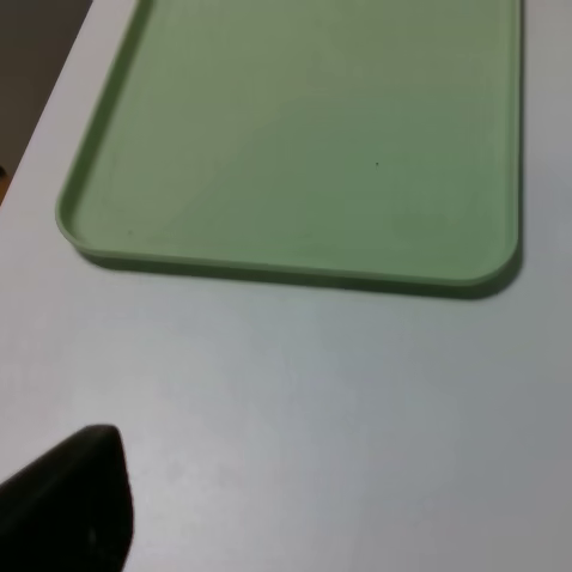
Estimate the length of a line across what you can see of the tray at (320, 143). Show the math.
Physical size ≈ 26.3 cm
Edges: (82, 143), (518, 148)
Size in pixels = sqrt((518 - 82)^2 + (148 - 143)^2) = 436 px
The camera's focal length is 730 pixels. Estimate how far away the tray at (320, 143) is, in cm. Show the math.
Depth = focal length * physical size / size in pixels = 730 * 26.3 / 436 = 44.0 cm
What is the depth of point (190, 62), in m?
0.48
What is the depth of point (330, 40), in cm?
49.1
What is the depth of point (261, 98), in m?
0.47
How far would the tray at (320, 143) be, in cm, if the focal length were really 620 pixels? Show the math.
Depth = focal length * physical size / size in pixels = 620 * 26.3 / 436 = 37.4 cm
